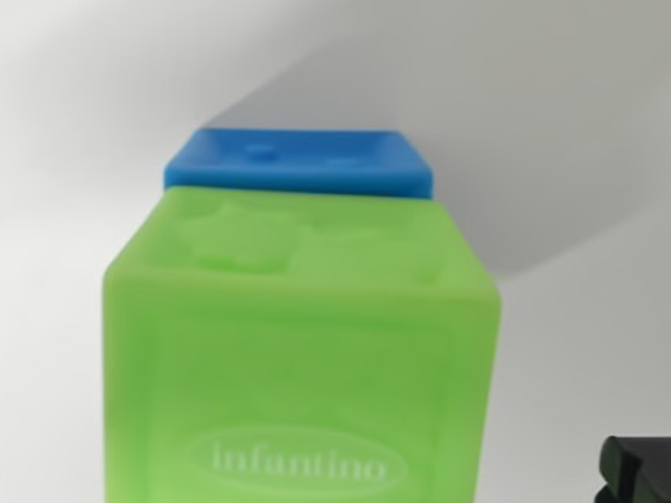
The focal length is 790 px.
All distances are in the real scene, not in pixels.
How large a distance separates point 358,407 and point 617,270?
0.131 m

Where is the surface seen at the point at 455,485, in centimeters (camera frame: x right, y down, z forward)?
(1.7, 3.3, 11.4)

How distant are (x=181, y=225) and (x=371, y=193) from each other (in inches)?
1.74

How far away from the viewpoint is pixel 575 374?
226 millimetres

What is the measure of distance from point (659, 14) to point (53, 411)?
0.192 m

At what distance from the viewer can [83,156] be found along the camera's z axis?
0.662ft

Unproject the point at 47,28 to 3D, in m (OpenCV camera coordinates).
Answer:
(-0.071, -0.055, 0.192)

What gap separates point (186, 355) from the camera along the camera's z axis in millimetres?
106

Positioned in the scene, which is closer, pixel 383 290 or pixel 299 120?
pixel 383 290

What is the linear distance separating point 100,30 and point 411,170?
0.295 feet

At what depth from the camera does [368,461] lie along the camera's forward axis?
0.113m

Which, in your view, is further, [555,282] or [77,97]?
[555,282]

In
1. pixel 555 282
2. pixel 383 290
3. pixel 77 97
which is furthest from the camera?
pixel 555 282

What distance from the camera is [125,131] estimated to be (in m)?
0.200

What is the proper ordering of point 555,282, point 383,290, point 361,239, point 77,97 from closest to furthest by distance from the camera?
point 383,290
point 361,239
point 77,97
point 555,282

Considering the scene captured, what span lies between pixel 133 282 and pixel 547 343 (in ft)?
0.487

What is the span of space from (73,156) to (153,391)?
112 millimetres

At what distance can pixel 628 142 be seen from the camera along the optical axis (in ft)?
0.678

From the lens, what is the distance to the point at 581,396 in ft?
0.749

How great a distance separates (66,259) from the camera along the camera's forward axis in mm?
210

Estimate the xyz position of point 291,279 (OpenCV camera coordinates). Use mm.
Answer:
(-6, 4, 107)

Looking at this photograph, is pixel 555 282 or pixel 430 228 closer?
pixel 430 228

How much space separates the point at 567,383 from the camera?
0.744ft
